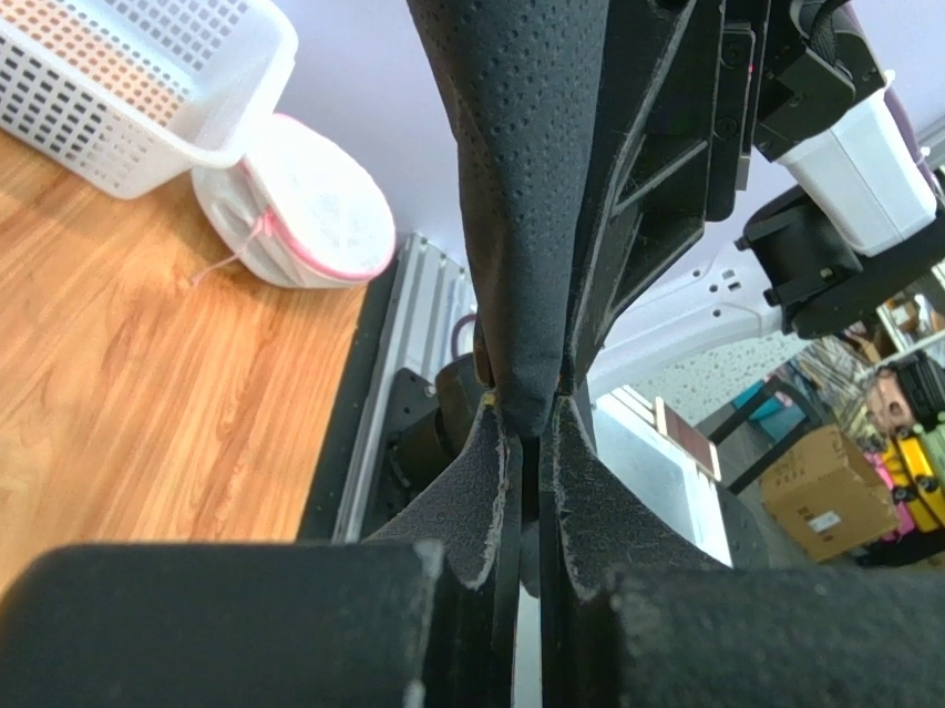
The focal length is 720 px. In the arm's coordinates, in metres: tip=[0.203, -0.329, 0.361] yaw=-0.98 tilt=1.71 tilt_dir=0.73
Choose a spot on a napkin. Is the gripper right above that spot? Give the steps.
Napkin: pixel (526, 165)
Where the gripper would land: below the image
Error right in the image ~ -0.044 m
Error up in the image ~ -0.012 m, after correcting for the viewing angle (in raw pixels, the point is above the landing spot)
Image right, in the arm's axes = (cos(yaw), sin(yaw)) = (cos(-0.98), sin(-0.98)) = (0.557, -0.830)
Image up, in the arm's axes = (-sin(yaw), cos(yaw)) = (0.830, 0.557)
Move = error right * image right + error up * image up = -0.044 * (0.557, -0.830) + (-0.012) * (0.830, 0.557) = (-0.034, 0.030) m
Goal = tip + move = (0.203, -0.329) + (-0.034, 0.030) = (0.169, -0.299) m
Distance to move = sqrt((-0.034)**2 + 0.030**2) = 0.045 m
Lined up (within 0.02 m)? 0.045 >= 0.02, so no
